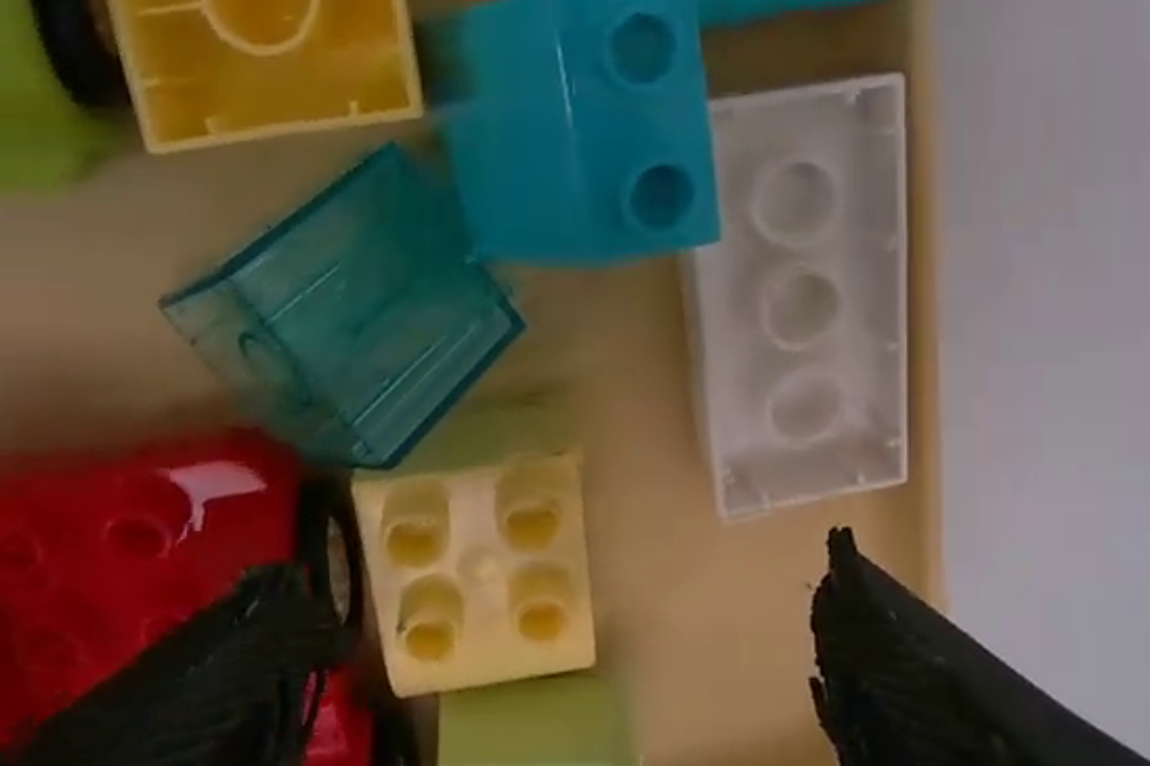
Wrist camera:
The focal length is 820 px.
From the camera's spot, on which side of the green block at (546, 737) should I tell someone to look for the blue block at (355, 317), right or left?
Left.
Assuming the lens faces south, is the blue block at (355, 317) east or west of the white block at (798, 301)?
East.
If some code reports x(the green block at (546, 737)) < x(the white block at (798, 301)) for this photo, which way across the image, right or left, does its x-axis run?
Right.
